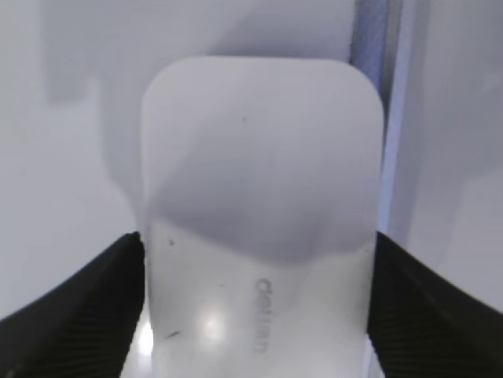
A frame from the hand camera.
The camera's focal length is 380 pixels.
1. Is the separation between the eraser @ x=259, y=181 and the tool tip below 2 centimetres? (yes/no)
no
